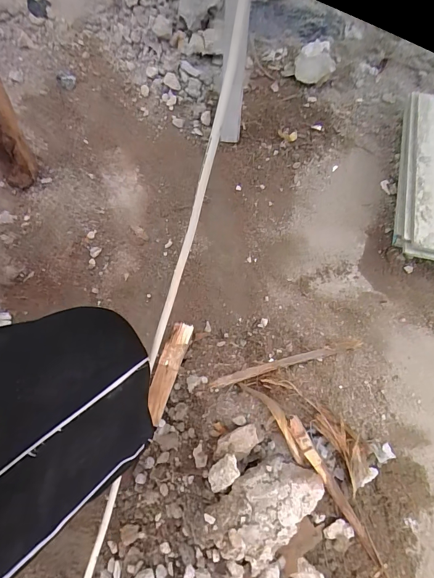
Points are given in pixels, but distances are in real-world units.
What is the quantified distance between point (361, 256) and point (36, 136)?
64.8cm

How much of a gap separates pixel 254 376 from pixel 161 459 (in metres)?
0.17

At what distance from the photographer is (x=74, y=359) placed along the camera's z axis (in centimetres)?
27.9

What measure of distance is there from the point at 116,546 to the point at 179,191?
55.0 cm

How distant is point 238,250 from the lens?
606mm

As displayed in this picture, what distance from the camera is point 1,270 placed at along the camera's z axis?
58.1 cm

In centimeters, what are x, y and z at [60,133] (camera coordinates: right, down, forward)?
(-30.9, -30.7, 69.6)

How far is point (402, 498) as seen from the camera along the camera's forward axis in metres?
0.47

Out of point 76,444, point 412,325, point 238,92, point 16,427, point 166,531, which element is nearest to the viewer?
point 16,427

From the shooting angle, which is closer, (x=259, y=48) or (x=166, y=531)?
(x=166, y=531)

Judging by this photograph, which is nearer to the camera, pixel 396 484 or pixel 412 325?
pixel 396 484

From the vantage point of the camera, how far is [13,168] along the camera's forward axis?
1.973ft

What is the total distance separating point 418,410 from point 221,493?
31.5 cm

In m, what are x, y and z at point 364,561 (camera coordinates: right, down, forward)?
(0.185, 0.343, 0.445)

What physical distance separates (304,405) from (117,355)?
26.2 centimetres

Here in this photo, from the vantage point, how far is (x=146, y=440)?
0.34m

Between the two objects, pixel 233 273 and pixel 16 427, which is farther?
pixel 233 273

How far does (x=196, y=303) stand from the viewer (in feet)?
1.87

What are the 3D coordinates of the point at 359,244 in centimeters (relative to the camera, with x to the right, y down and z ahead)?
(24.6, -7.6, 60.8)

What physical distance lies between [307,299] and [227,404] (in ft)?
0.70

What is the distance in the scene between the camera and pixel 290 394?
1.485 feet

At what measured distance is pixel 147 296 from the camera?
0.58 metres

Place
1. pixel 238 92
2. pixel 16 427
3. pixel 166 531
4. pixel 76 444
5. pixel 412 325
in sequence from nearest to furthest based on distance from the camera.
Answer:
1. pixel 16 427
2. pixel 76 444
3. pixel 166 531
4. pixel 412 325
5. pixel 238 92
